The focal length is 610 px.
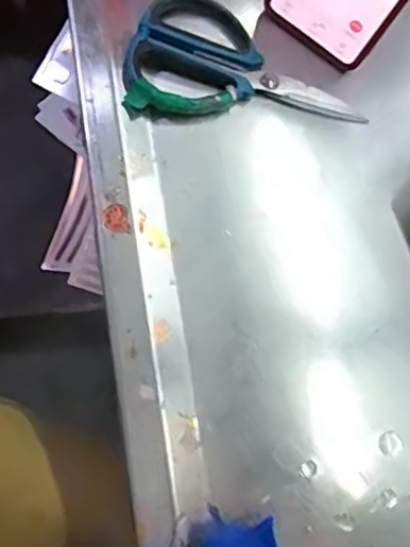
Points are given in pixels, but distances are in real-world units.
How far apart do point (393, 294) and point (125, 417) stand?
0.604 ft

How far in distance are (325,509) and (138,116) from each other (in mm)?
269

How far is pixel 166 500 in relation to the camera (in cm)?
35.4

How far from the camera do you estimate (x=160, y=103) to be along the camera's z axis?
1.290ft

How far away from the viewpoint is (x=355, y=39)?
0.405 m

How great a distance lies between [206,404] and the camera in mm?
374

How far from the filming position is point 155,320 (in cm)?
37.3

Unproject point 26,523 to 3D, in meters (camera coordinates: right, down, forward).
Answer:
(-0.121, 0.167, 0.419)

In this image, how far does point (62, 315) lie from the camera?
0.979m

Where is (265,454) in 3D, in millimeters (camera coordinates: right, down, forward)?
(34, 105, 374)

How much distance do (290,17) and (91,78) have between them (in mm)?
146

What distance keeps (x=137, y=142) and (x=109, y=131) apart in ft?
0.065

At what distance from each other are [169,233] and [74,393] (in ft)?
2.128

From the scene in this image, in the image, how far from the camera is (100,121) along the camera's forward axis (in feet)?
1.295

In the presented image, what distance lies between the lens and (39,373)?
39.34 inches

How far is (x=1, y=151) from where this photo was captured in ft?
3.291

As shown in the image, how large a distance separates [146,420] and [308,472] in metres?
0.099

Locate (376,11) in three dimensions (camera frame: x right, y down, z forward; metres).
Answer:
(0.108, -0.166, 0.382)

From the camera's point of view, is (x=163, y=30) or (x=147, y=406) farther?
(x=163, y=30)
